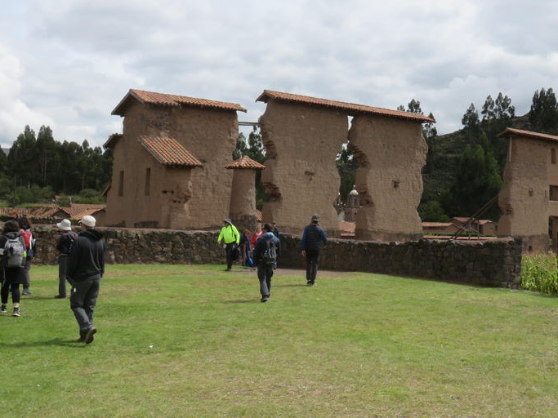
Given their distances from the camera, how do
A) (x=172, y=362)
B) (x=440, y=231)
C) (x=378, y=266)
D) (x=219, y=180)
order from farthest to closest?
(x=440, y=231) → (x=219, y=180) → (x=378, y=266) → (x=172, y=362)

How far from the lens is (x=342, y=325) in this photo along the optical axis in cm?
897

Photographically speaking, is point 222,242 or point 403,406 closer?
point 403,406

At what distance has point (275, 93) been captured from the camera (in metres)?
27.1

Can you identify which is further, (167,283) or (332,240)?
(332,240)

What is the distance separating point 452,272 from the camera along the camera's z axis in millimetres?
15876

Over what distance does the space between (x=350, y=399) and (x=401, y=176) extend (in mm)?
26200

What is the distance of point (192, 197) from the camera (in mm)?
26518

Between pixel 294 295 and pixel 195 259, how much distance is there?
8263mm

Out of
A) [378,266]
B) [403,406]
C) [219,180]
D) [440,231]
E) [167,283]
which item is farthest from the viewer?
[440,231]

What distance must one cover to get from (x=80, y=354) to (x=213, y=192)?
20378mm

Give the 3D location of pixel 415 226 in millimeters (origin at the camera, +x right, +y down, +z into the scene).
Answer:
(7501, 965, 30941)

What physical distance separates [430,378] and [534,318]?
4.39 meters

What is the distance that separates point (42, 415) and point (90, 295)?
3082mm

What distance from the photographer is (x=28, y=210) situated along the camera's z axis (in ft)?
205

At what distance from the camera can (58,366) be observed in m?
6.45

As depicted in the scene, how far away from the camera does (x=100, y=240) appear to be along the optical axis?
8130mm

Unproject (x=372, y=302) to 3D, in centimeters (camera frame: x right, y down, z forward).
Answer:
(189, 190, 1145)

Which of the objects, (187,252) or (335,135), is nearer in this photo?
(187,252)

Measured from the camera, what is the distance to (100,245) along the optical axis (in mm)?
8091

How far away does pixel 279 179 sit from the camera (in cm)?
2745

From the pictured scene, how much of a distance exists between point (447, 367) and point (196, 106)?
22341 mm

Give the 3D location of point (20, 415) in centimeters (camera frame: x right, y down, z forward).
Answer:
(-226, 180, 494)
